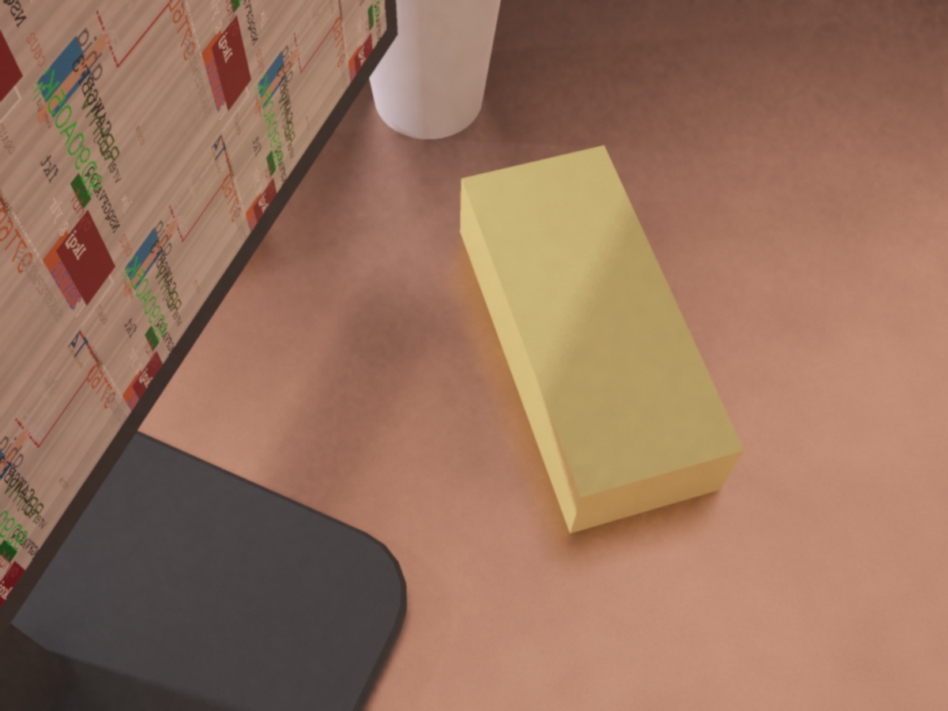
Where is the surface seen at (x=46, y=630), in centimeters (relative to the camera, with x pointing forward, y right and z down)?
(36.3, -14.2, 9.2)

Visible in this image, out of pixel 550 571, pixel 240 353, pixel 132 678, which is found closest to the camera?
pixel 132 678

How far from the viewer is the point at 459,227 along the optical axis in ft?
1.499

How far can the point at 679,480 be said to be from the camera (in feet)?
1.243

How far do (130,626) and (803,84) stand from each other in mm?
367

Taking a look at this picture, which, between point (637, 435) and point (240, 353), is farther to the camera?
point (240, 353)

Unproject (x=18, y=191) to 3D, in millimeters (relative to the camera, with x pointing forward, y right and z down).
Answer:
(219, -91, -33)

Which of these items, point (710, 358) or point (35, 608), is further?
point (710, 358)

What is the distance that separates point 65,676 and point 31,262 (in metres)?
0.177

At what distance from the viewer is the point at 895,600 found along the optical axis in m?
0.385

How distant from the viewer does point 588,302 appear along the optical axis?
15.68 inches

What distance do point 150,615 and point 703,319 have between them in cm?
23.6

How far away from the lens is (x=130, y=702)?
0.353 meters

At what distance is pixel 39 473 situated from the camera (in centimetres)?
26.9

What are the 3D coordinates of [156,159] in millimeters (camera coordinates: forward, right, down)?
(264, -77, -47)

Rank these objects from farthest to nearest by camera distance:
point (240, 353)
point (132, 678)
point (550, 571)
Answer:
1. point (240, 353)
2. point (550, 571)
3. point (132, 678)

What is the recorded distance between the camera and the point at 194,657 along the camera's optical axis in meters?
0.360

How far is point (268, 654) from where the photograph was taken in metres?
0.361

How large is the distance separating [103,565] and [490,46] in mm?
252

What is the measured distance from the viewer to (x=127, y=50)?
23.6 centimetres

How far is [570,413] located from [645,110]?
0.177 metres

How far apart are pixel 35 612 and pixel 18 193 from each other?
19.7 centimetres
